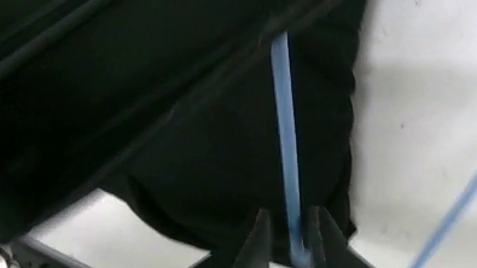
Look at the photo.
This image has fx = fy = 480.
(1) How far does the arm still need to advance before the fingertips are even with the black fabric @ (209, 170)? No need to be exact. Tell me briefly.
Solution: Roughly 12cm.
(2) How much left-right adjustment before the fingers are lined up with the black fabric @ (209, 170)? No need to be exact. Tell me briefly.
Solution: Should be 6cm to the left.
